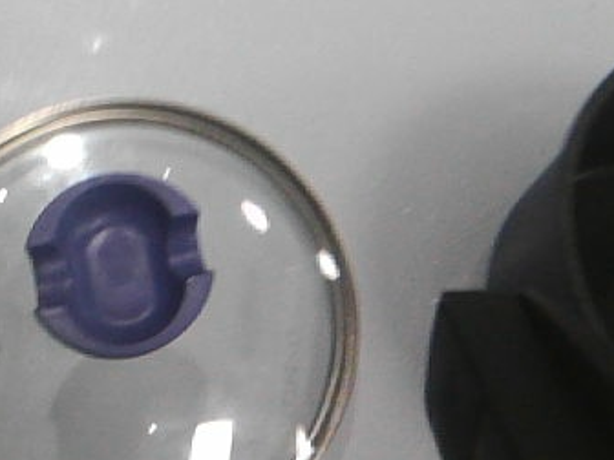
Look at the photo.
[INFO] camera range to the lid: 31.0 cm
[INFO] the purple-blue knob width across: 5.2 cm
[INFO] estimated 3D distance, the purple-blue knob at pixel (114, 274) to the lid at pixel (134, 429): 6.7 cm
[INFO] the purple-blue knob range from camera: 27.7 cm
